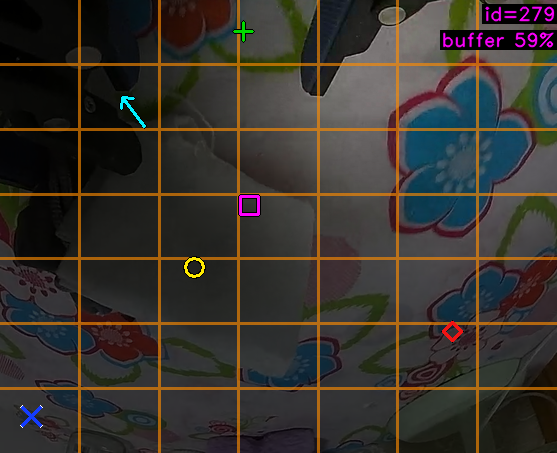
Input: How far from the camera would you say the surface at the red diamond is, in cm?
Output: In camera coordinates, the surface at the red diamond has a depth of 25.3 cm.
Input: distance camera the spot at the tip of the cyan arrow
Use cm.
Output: From the viewpoint of this photo, the spot at the tip of the cyan arrow is 12.6 cm away.
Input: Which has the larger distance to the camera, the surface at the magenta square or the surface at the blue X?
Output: Between the surface at the magenta square and the surface at the blue X, the object deeper in the scene is the surface at the blue X.
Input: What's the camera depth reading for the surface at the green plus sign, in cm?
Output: The surface at the green plus sign has a depth from the camera of 11.6 cm.
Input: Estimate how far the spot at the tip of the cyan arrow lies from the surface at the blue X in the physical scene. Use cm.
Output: Going straight from the surface at the blue X to the spot at the tip of the cyan arrow covers 45.3 cm.
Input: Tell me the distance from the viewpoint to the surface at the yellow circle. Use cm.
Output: The distance from the camera to the surface at the yellow circle is 11.9 cm.
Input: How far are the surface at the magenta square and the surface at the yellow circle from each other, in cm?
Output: The 3D distance between the surface at the magenta square and the surface at the yellow circle comes to 3.2 cm.
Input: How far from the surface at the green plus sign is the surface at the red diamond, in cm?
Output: Taking depth into account, the surface at the red diamond and the surface at the green plus sign are 24.8 cm apart.
